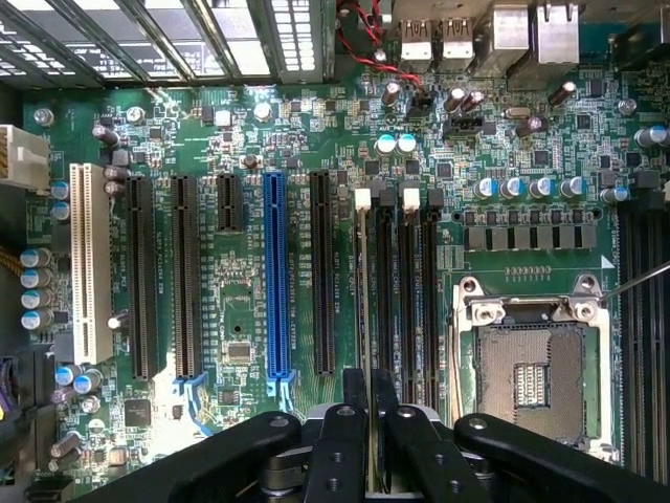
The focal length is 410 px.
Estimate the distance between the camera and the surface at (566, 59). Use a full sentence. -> Relative to the camera, the surface at (566, 59) sits at a depth of 6.4 in.
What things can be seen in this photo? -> A green circuit board with expansion slots, memory slots, a processor socket, capacitors, metal ports, some wires and a black gripper.
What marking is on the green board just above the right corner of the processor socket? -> A small white triangle
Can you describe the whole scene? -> The camera looks down at a green computer motherboard fitted inside a case. Long slots run across the board, with a metal-framed processor socket on the right and ports along the top edge. A black gripper reaches in from the bottom, with its jaws close together near the memory slots.
